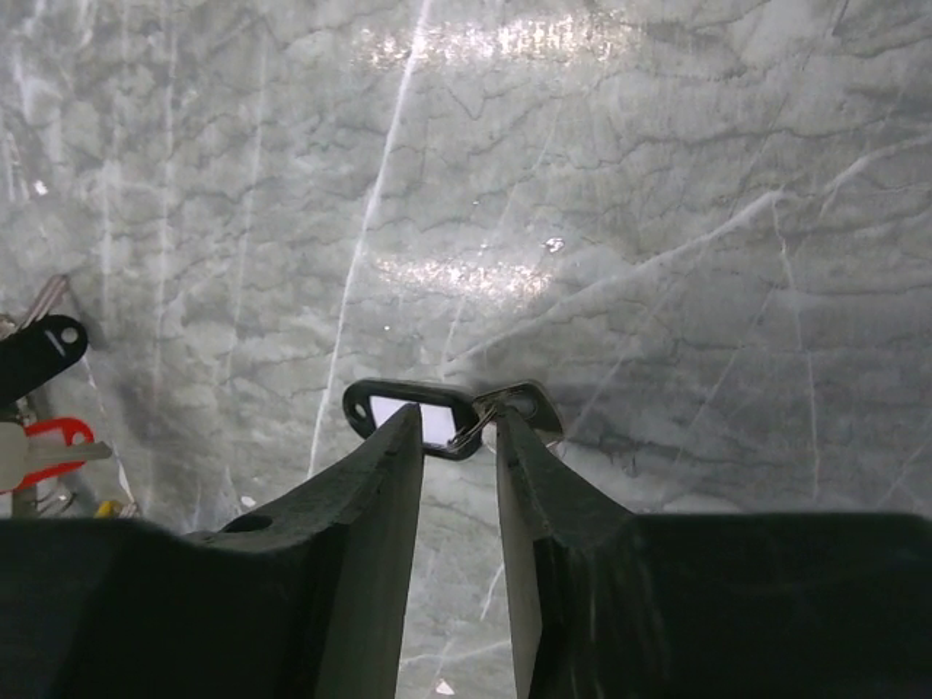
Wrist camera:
Query: How far forward, along the gripper's axis, is the small dark key @ x=37, y=353 from the tips of the jaws? Reply in plain English.
Result: Ignoring sideways offset, the small dark key @ x=37, y=353 is ahead of the fingertips along the gripper's axis by 5.2 cm.
Query: Relative to the hand, does the small dark key @ x=37, y=353 fall on the left or right? Reply in plain English.
Result: To bring the tool in line with the small dark key @ x=37, y=353, nudge it left.
